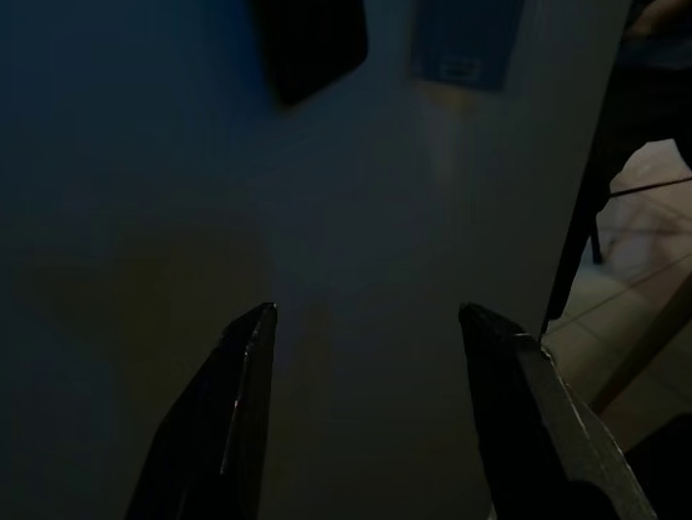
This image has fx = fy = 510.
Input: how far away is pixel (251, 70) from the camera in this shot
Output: 23.6 cm.
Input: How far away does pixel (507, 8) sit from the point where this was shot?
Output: 24.6 cm.
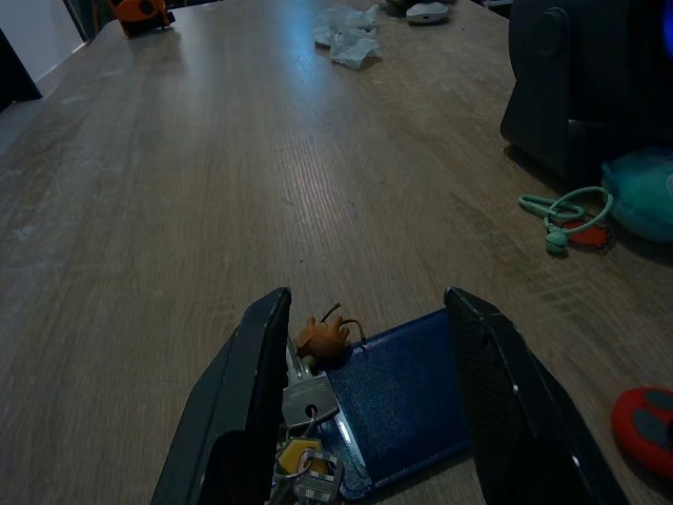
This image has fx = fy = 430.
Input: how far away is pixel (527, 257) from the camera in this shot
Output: 25.4 cm.
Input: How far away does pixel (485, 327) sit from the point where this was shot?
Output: 8.7 cm.
